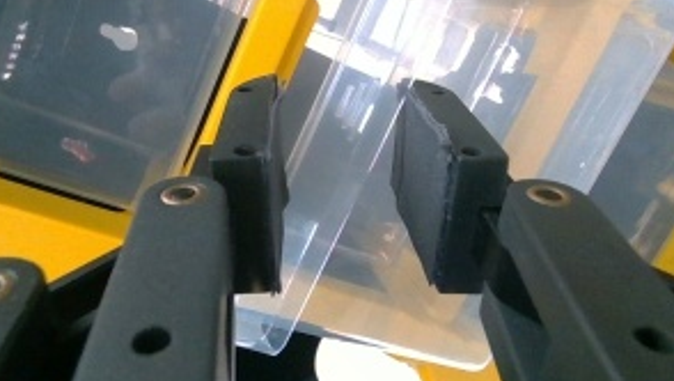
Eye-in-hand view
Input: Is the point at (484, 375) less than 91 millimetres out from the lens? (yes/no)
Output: No.
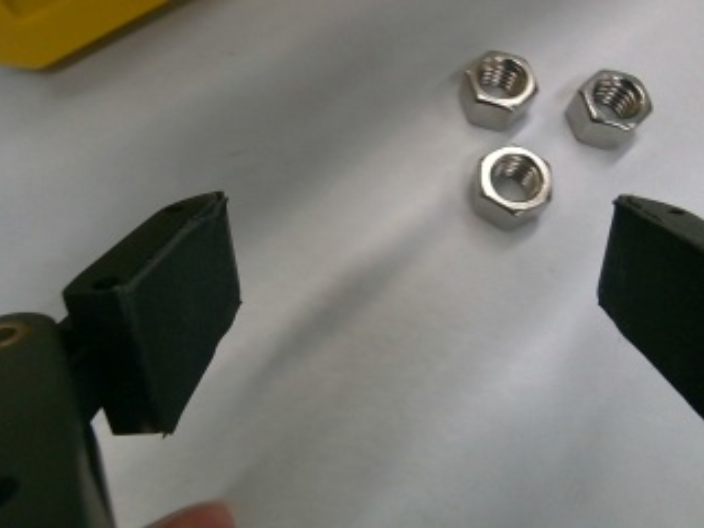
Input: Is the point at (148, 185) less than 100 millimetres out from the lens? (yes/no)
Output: No.
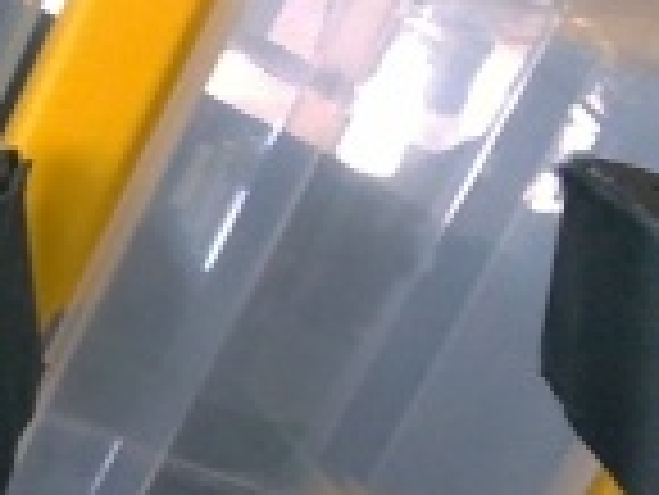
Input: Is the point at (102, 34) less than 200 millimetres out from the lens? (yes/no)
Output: Yes.
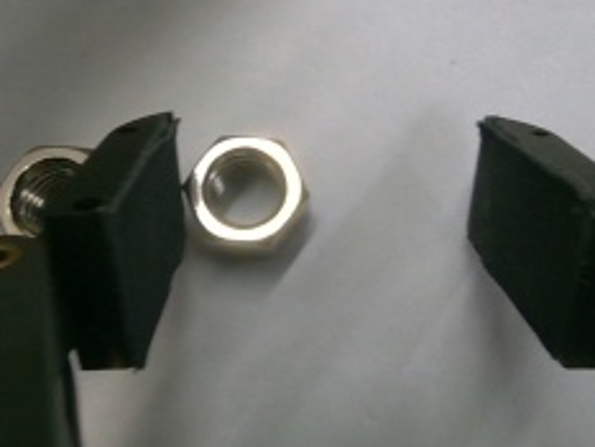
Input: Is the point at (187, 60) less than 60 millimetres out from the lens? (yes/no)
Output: No.
